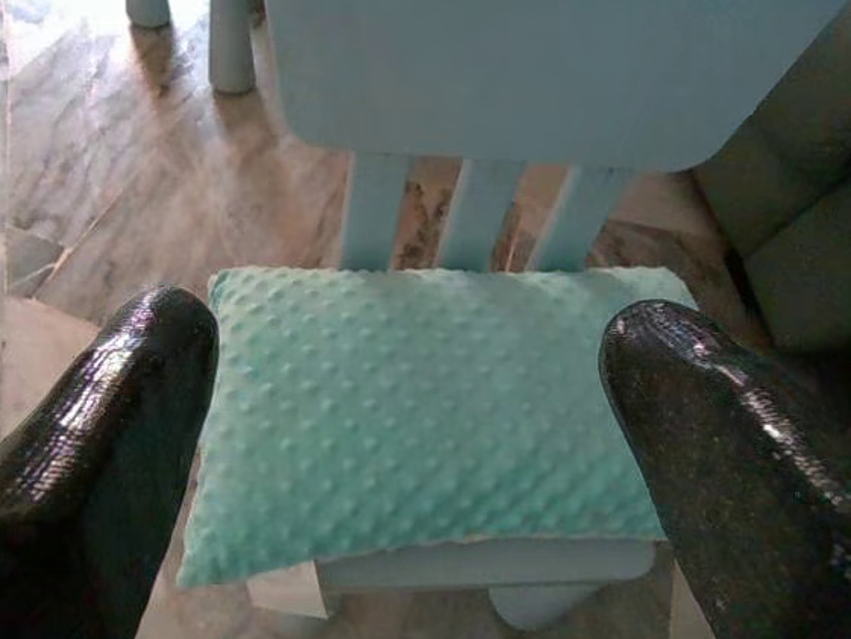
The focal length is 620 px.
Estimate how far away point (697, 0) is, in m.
0.375
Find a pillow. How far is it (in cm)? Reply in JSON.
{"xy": [427, 416], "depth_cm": 43.6}
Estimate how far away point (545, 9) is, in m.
0.374
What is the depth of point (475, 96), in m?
0.419
